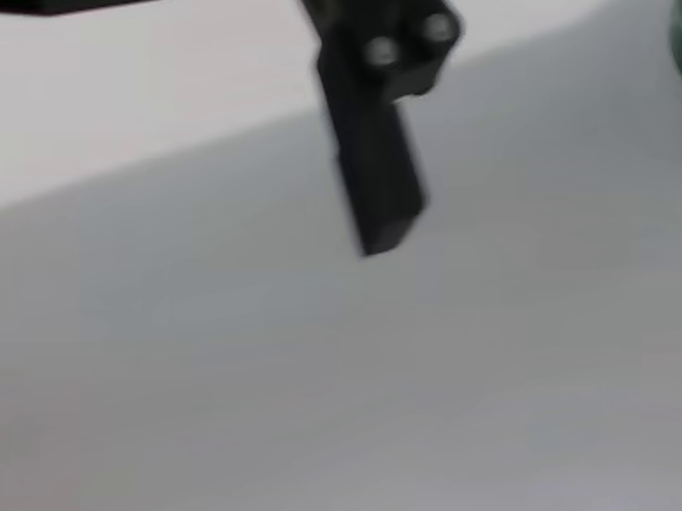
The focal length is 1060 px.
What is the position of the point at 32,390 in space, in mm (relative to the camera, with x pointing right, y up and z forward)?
(-87, -38, 311)

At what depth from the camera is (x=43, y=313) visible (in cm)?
31.9

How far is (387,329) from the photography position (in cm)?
29.4

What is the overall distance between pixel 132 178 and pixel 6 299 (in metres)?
0.051

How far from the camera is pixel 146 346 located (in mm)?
308

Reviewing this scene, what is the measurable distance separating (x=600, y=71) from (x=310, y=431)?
0.133m

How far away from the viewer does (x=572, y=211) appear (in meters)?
0.293

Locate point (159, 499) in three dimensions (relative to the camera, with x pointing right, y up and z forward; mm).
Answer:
(-48, -65, 292)

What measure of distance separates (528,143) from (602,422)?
83 mm

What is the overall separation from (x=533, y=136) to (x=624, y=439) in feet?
0.297

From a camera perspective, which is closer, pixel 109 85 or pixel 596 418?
pixel 596 418

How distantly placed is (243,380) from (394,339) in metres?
0.043

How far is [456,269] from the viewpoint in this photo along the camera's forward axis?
0.968 ft

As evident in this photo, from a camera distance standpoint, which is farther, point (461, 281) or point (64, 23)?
point (64, 23)

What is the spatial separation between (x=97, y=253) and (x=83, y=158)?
0.106 feet

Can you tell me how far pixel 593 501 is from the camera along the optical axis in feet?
0.874

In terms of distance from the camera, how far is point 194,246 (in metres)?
0.316

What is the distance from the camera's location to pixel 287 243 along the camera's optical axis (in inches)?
12.17

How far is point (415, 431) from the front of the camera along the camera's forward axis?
0.927 ft

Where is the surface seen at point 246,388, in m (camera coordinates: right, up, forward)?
(-0.026, -0.037, 0.297)

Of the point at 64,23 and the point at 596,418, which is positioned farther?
the point at 64,23
